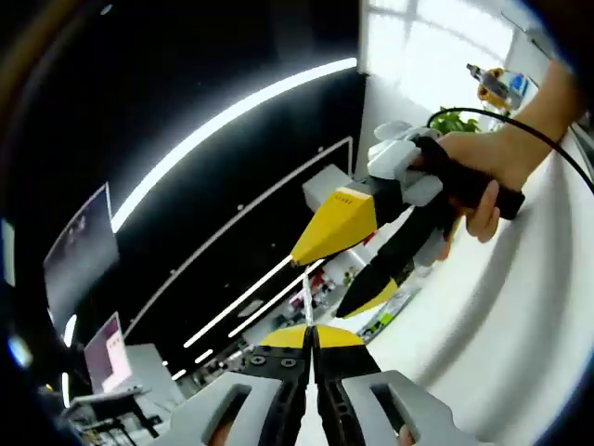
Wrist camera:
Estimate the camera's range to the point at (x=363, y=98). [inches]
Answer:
97.8
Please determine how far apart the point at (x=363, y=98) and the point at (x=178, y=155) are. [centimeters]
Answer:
273.2
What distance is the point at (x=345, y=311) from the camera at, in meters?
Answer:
0.127
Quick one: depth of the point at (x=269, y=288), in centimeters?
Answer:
525.3
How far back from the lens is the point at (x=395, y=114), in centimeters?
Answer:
223.4
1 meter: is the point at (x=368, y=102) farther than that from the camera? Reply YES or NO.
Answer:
YES
